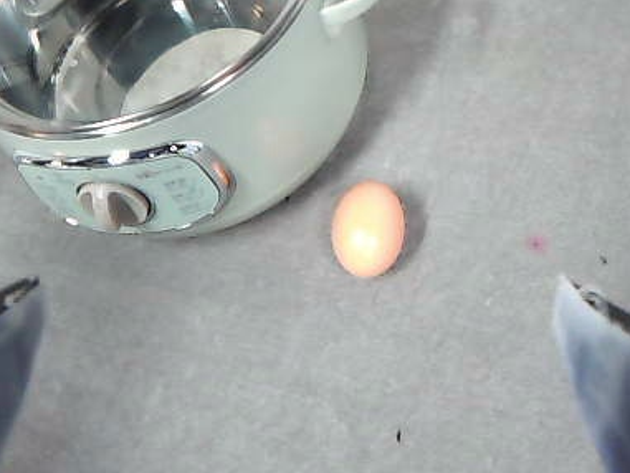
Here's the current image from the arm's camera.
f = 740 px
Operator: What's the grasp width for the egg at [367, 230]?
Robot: 42 mm
